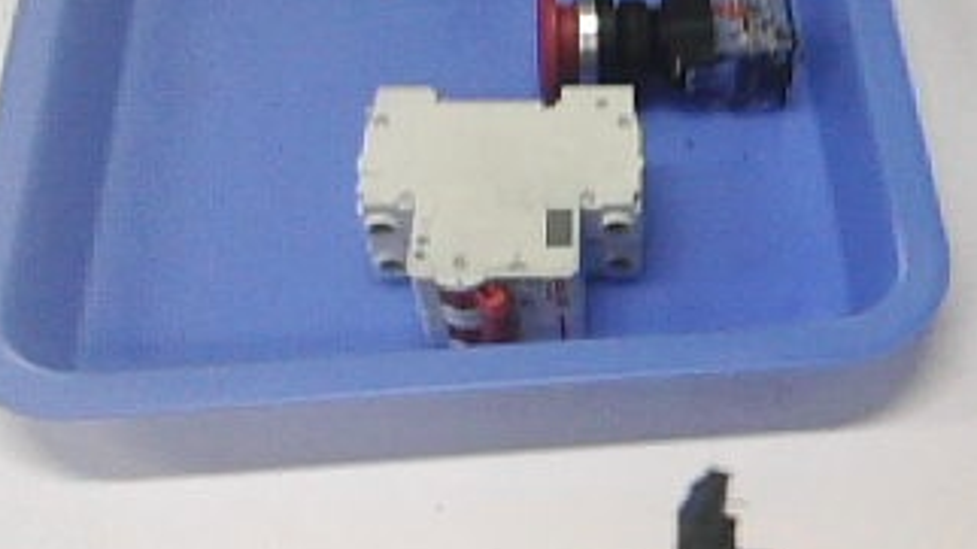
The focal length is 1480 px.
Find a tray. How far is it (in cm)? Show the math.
Position in the image: (162, 250)
Edges: (12, 57), (897, 43)
Apparent span = sqrt((897 - 12)^2 + (57 - 43)^2) = 885 px
Actual span: about 25.7 cm
Depth = focal length * actual span / apparent span = 1480 * 25.7 / 885 = 43.0 cm
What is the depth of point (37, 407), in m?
0.37
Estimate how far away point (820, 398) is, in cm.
40.4
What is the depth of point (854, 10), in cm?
44.6
